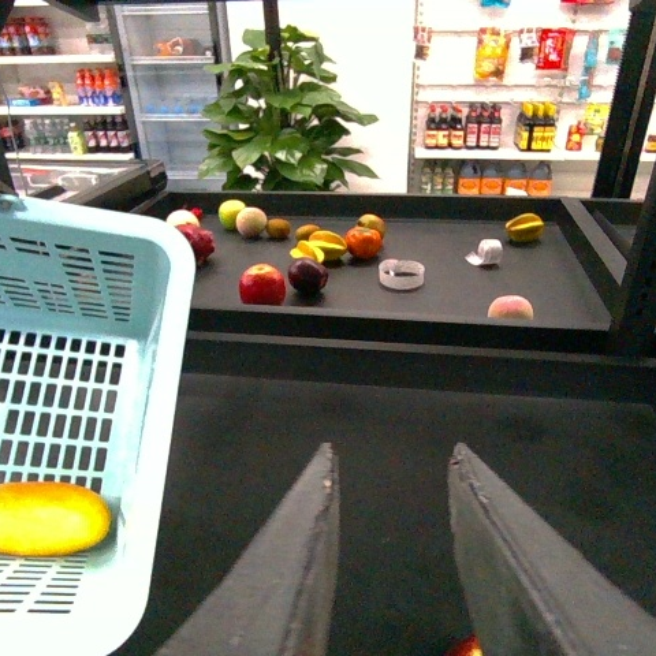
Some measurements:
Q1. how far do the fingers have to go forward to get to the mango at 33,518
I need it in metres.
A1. 0.221 metres

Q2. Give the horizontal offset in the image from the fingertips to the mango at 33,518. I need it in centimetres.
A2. left: 25.0 centimetres

